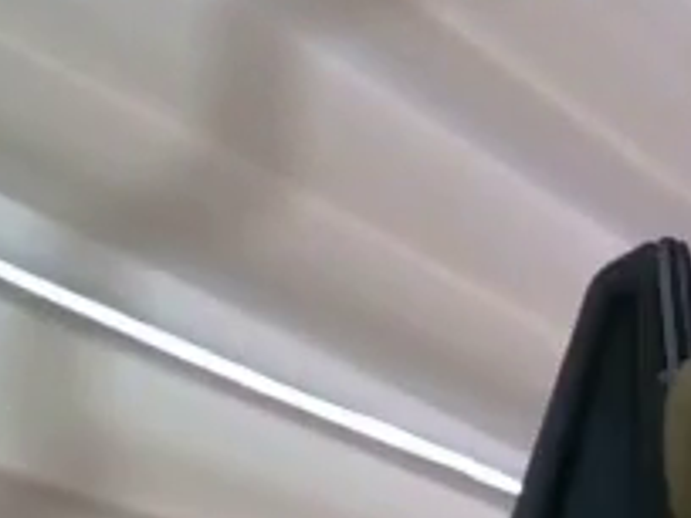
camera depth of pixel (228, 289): 645 millimetres
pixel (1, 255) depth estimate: 593 millimetres
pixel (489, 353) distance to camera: 732 millimetres
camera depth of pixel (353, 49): 644 millimetres
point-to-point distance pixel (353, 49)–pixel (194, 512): 279 millimetres
